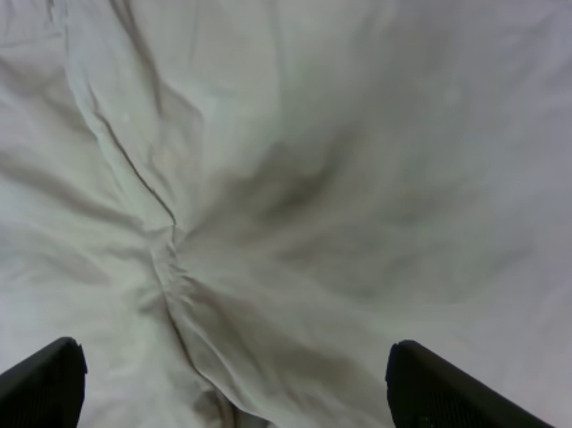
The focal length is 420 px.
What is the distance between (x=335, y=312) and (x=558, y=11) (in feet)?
0.66

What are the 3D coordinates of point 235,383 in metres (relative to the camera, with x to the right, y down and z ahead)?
(-0.034, 0.113, 0.282)

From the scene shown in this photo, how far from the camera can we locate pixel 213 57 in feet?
0.79

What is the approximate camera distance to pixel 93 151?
0.26m

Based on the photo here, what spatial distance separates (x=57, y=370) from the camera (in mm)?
77

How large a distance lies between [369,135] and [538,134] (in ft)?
0.28

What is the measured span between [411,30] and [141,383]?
0.28 meters

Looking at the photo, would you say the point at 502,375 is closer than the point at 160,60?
No

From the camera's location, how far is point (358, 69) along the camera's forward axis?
9.45 inches

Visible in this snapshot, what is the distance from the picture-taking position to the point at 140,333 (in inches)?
11.36

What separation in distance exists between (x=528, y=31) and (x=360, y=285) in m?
0.16

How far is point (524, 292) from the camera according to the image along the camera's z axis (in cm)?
26.4

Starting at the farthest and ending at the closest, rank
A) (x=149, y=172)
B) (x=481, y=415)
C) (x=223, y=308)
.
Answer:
(x=223, y=308) → (x=149, y=172) → (x=481, y=415)

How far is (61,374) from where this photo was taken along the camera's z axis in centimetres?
8.0

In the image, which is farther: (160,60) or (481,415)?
(160,60)

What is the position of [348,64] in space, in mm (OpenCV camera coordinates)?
(34, -83, 239)

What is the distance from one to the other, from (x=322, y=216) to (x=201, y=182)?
7.7 cm

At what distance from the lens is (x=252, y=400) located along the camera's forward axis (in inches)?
11.12

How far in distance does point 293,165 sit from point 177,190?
0.07m

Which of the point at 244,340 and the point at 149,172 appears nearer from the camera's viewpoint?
the point at 149,172

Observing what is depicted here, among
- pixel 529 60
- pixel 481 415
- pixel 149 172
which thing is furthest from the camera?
pixel 149 172

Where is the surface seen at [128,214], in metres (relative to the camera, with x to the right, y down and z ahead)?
(-0.104, 0.000, 0.268)

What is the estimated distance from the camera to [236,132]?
251 mm
